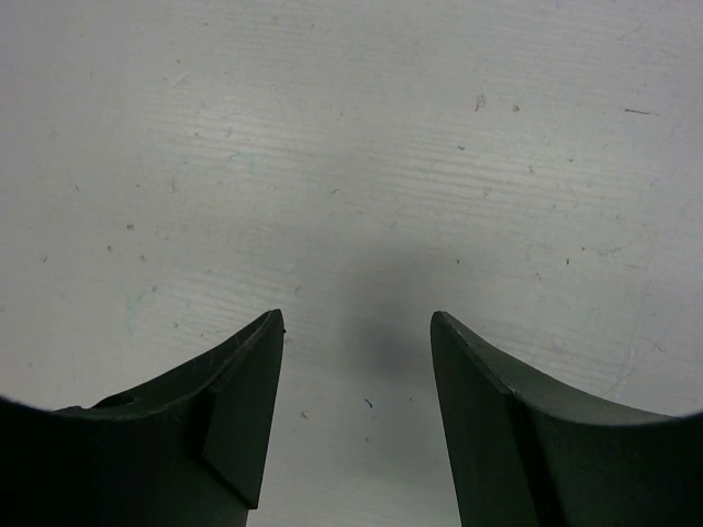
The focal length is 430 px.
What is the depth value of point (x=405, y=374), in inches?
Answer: 7.7 in
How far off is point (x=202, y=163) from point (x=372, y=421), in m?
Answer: 0.143 m
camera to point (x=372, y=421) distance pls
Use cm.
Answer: 20.1 cm
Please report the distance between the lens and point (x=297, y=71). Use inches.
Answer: 7.5 in
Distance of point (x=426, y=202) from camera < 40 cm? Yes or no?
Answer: yes
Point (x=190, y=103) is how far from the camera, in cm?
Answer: 19.7 cm
